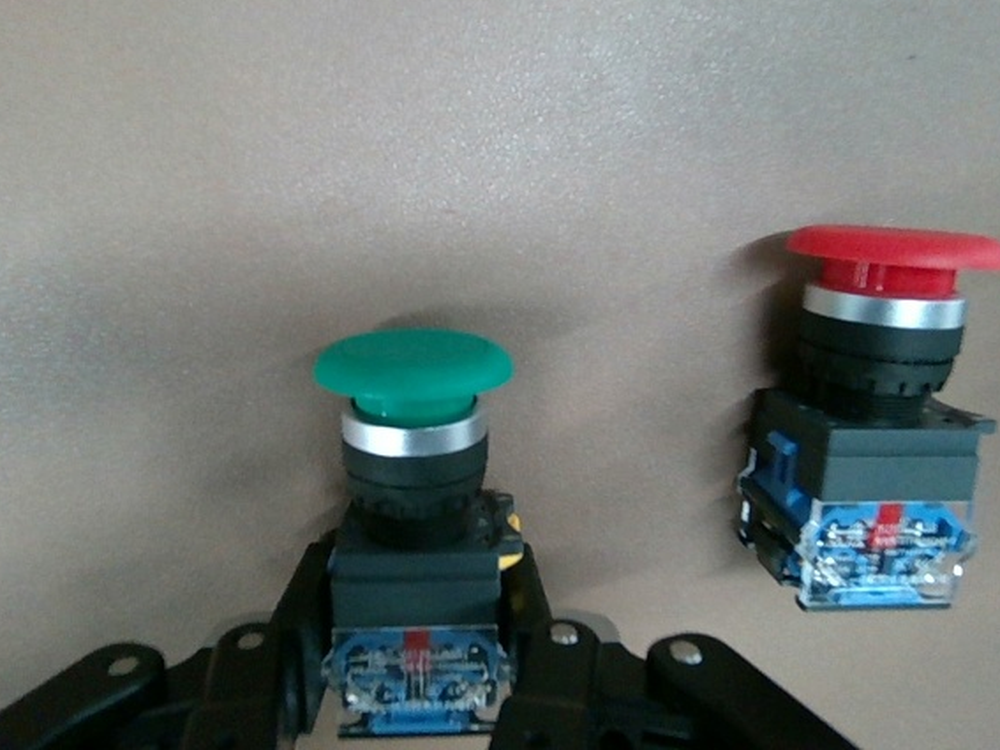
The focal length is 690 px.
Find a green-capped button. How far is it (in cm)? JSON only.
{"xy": [408, 378], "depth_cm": 12.1}
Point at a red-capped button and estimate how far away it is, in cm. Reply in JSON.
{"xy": [870, 260], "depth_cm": 12.2}
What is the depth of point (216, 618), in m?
0.156
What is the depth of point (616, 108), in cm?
14.3
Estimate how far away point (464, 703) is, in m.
0.131
